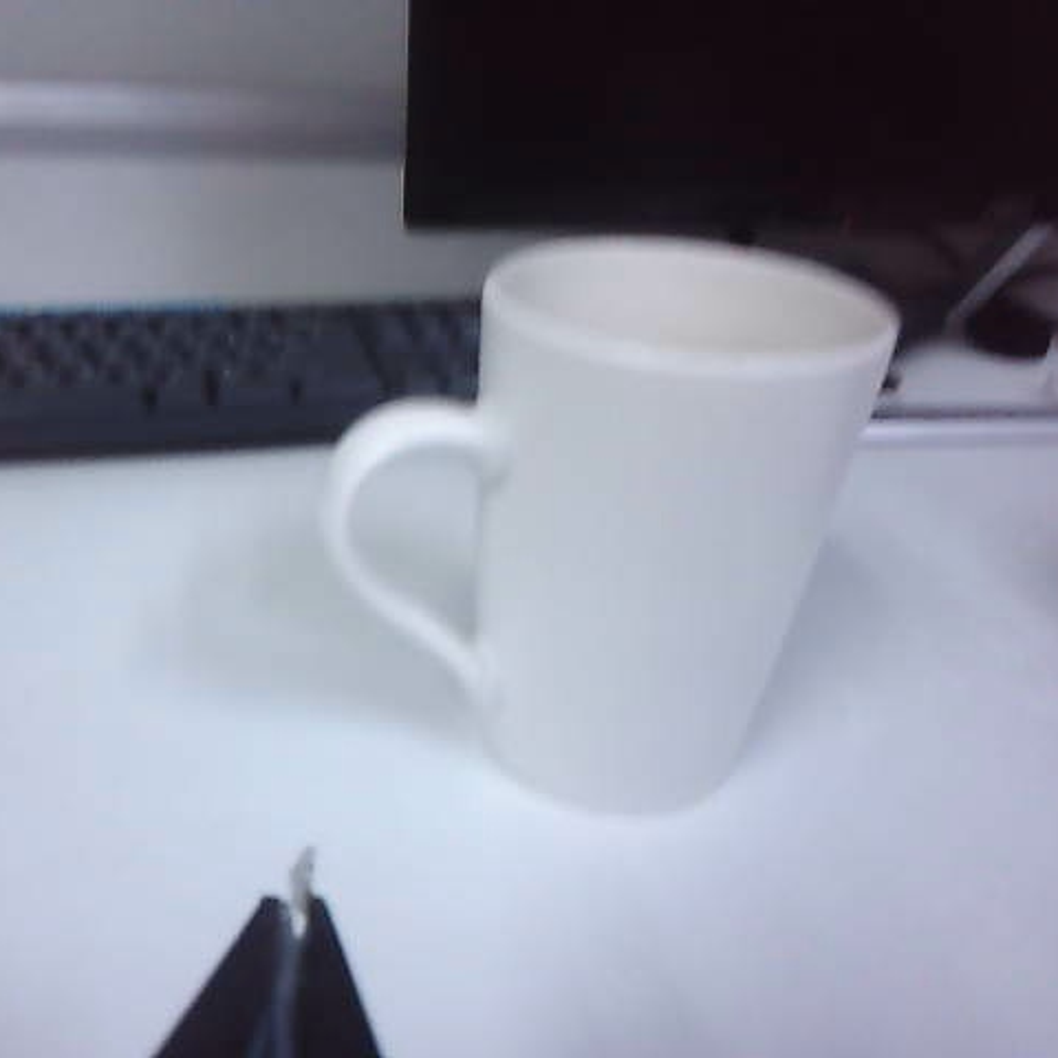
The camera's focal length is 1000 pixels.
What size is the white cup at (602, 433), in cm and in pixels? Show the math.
Real size ≈ 13.2 cm
Endpoints: (487, 731), (678, 240)
Size in the image = √((678 - 487)² + (731 - 240)²) = 527 px
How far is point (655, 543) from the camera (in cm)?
20.3
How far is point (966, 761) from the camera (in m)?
0.270
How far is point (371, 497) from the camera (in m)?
0.383
